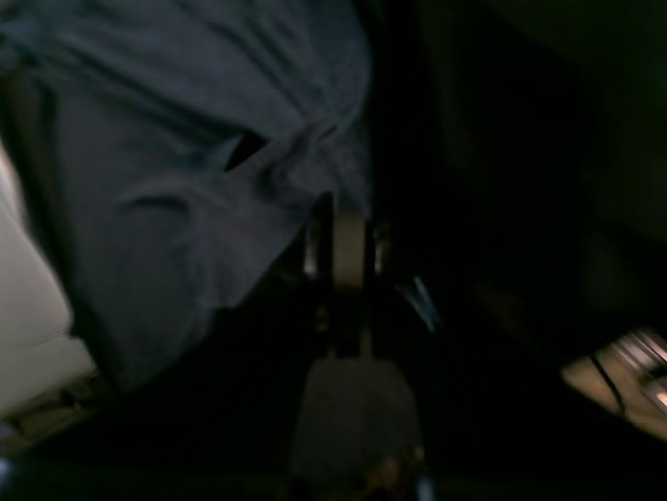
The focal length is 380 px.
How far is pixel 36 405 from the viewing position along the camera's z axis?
0.658 meters

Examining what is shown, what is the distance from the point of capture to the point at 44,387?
67.1 cm

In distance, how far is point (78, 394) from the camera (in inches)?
27.10

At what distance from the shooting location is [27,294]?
0.734 meters

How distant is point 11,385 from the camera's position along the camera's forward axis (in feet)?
2.156

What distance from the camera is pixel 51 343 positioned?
2.319 feet

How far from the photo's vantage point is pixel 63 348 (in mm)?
710
